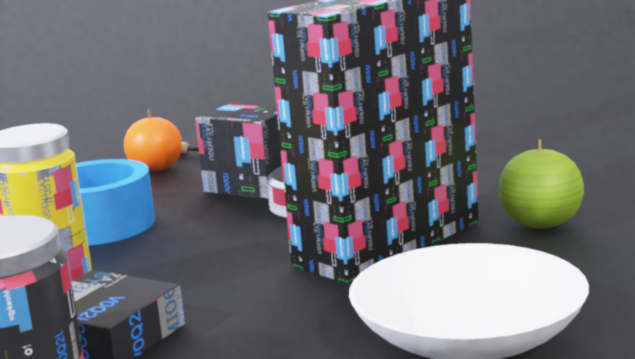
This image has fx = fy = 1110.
Is the gap between the camera and the box @ <124, 313> smaller than 100 cm?
Answer:
yes
Tell me the distance from the viewpoint to pixel <347, 266>. I need it in cm.
Answer:
about 83.1 cm
Is the bowl @ <469, 300> more than 100 cm from where the picture was taken?
Answer:
no
